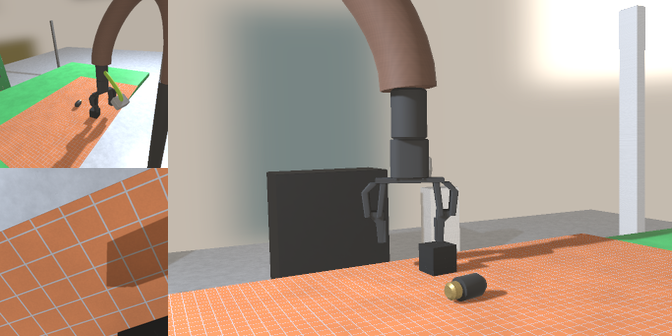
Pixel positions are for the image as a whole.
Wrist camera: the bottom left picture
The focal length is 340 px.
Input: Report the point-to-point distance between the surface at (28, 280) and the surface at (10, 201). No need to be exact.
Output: roughly 0.88 m
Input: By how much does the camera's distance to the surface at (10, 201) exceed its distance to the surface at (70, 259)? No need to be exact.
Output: roughly 0.86 m
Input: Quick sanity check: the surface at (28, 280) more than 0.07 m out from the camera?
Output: yes
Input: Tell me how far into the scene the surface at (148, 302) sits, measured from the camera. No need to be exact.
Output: roughly 0.14 m
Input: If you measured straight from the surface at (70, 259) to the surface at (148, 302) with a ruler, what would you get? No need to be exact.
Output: roughly 0.04 m
